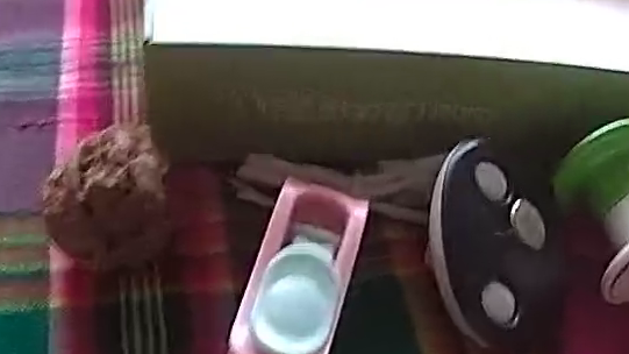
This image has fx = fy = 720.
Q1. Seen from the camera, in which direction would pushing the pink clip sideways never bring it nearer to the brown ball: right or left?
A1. right

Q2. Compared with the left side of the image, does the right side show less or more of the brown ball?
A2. less

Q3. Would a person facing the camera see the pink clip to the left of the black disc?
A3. no

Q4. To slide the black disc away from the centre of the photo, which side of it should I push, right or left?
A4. left

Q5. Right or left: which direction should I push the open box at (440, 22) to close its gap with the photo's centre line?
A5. left

